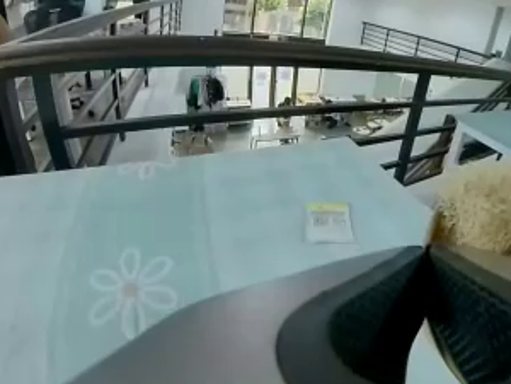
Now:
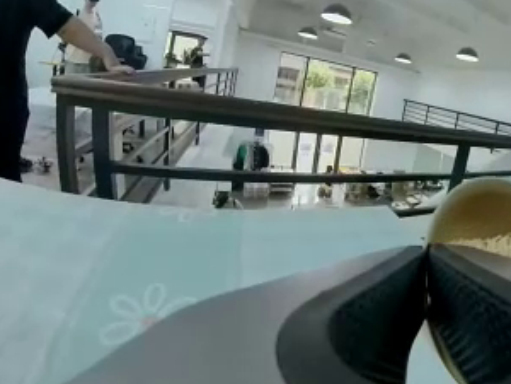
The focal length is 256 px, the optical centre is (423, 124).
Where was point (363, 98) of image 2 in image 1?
[319, 20]
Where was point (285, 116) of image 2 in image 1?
[238, 51]
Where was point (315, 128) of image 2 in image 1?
[271, 61]
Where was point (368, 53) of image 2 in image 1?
out of view
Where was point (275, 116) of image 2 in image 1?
[227, 52]
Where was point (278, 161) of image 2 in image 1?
[233, 92]
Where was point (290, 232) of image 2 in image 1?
[255, 176]
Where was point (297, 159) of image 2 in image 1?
[252, 89]
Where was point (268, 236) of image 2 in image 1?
[231, 179]
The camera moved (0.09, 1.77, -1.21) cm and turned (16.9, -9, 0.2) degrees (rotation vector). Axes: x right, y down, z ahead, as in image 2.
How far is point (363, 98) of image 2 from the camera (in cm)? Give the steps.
In image 1: (319, 20)
Lens distortion: too large to triangulate
Depth ≈ 658.7 cm
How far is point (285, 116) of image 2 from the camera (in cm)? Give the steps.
In image 1: (238, 51)
Lens distortion: too large to triangulate
Depth ≈ 74.8 cm
